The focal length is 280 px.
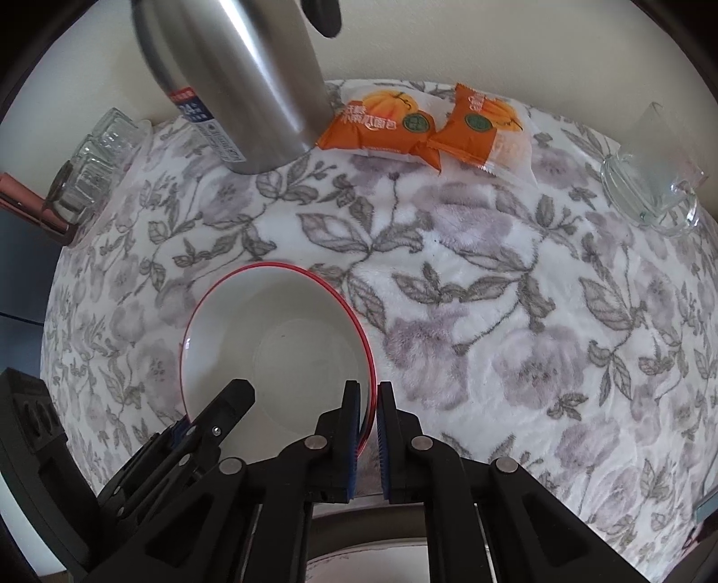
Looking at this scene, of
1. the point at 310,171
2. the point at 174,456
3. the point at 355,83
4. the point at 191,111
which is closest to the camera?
the point at 174,456

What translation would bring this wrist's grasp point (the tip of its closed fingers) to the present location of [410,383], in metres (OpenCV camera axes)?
(0.029, 0.006, 0.041)

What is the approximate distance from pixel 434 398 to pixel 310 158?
22.0 centimetres

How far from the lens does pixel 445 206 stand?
182 mm

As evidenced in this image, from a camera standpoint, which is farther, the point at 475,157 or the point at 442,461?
the point at 475,157

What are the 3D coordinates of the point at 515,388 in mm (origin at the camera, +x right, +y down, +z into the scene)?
(100, 47, 159)

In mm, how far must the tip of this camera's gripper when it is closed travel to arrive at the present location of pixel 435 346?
64

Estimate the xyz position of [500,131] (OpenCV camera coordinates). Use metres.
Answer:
(0.100, -0.136, 0.151)

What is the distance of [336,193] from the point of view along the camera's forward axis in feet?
0.66

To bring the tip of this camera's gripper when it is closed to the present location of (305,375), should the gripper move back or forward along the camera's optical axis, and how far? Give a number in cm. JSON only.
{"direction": "forward", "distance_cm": 3.7}

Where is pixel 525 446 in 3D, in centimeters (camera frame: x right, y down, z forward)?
(11.0, 8.9, 15.0)

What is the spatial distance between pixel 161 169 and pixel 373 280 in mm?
334

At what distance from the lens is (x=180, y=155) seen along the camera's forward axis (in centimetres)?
25.4

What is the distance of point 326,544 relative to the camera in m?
0.11

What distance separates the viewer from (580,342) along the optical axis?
0.15 m

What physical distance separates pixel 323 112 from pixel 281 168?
6.7cm

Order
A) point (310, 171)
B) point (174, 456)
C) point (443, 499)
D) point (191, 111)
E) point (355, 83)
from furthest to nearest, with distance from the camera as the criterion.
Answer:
1. point (355, 83)
2. point (310, 171)
3. point (191, 111)
4. point (174, 456)
5. point (443, 499)

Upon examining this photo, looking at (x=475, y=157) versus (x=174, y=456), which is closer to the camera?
(x=174, y=456)

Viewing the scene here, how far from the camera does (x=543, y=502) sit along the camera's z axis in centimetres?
4.7

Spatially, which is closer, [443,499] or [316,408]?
[443,499]

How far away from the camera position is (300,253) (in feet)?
0.63

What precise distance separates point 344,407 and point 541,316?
15.0cm

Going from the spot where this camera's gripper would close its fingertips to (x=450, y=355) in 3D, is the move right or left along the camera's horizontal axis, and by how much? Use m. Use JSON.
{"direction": "right", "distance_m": 0.054}

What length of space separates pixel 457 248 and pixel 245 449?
18.5cm

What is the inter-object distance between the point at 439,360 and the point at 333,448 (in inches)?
4.29

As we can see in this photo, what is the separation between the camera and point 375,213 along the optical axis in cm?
19.0

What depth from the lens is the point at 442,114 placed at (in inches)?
6.61
